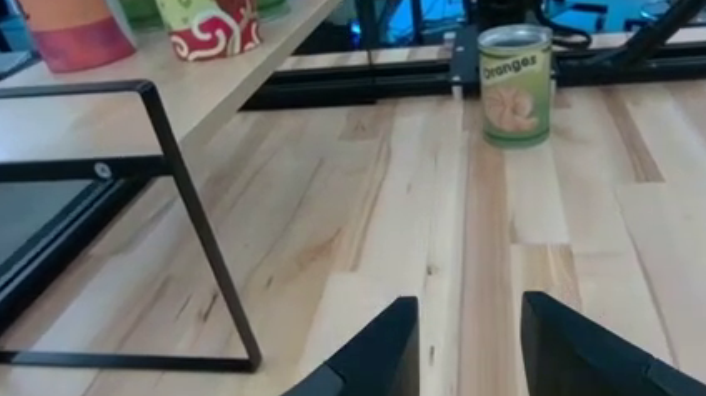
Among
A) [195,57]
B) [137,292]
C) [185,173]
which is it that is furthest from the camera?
[137,292]

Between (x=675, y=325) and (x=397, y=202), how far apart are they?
0.237 metres

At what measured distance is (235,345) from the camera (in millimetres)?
355

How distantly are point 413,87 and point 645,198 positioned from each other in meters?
0.318

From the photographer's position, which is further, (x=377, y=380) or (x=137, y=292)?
(x=137, y=292)

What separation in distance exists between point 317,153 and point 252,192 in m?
0.083

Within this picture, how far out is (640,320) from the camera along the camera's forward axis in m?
0.308

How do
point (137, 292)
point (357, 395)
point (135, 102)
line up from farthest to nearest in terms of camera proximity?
point (137, 292) > point (135, 102) > point (357, 395)

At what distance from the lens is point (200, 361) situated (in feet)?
1.131

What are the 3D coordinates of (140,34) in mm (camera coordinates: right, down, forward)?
(-172, -134, 471)

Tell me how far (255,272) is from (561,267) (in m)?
0.225

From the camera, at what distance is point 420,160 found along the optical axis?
519mm

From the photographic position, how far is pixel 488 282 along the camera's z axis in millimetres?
361

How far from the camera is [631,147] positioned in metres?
0.476

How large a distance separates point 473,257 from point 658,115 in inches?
11.31

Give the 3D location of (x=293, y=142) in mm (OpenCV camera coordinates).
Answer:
(-62, -59, 597)

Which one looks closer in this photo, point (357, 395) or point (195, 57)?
point (357, 395)

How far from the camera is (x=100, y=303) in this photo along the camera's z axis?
41.9 cm

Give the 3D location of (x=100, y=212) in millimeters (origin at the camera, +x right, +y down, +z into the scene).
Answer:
(-225, 14, 515)

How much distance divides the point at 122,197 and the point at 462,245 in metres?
0.333

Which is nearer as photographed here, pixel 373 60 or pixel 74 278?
pixel 74 278

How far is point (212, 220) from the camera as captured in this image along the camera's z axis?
0.491 meters

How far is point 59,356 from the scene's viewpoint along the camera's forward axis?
0.376 m
